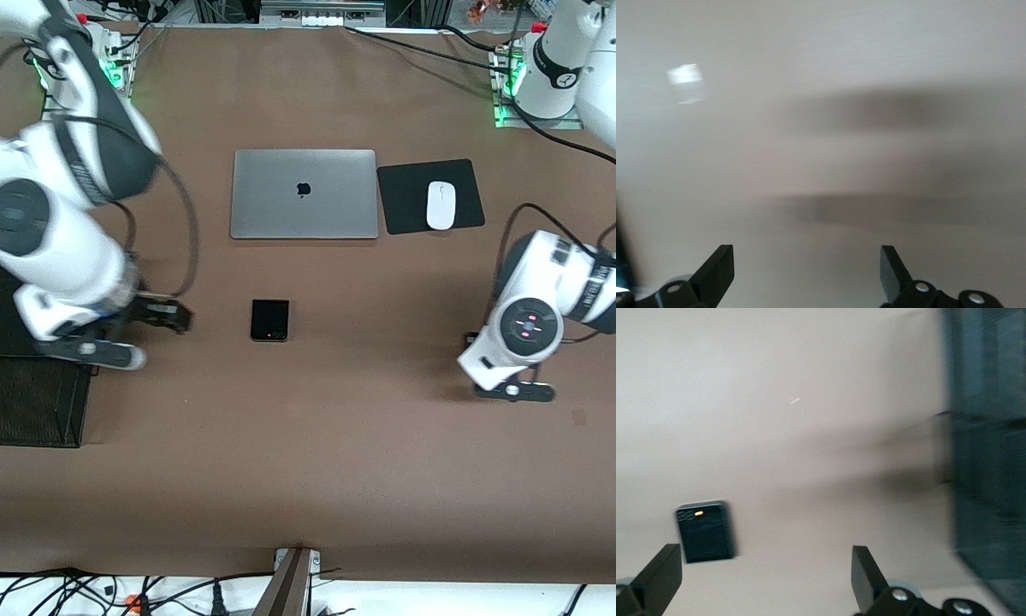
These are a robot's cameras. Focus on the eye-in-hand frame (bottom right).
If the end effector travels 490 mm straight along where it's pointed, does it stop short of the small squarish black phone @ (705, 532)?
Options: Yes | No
No

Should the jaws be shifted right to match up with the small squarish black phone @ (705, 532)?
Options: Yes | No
No

